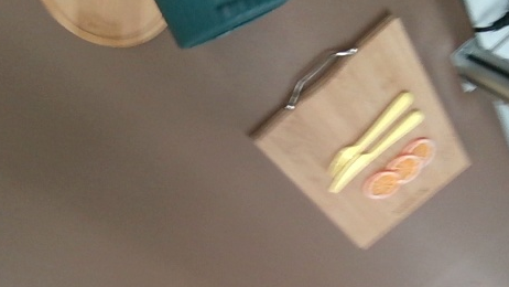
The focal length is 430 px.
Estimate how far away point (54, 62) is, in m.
0.442
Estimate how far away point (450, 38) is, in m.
0.594
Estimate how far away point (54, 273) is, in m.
0.591
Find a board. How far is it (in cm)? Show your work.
Location: (301, 139)
Edges: (308, 195), (432, 86)
Span in pixels = √((432 - 308)² + (195 - 86)²) = 165 px
Real span ≈ 23.9 cm
Depth = focal length · real span / span in pixels = 430 · 23.9 / 165 = 62.3 cm
